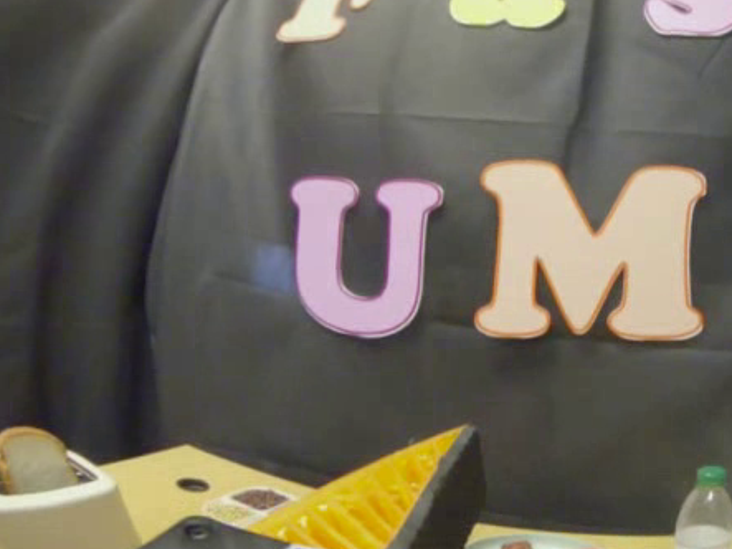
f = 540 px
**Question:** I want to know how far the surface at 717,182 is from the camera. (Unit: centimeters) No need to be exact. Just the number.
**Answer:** 72

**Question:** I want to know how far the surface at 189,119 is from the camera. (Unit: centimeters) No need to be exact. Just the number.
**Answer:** 122

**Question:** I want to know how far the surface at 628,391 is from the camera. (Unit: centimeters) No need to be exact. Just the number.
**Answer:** 77

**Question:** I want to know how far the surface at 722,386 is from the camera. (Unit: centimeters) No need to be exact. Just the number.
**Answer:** 70

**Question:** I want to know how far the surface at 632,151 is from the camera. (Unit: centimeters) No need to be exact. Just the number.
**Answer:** 79

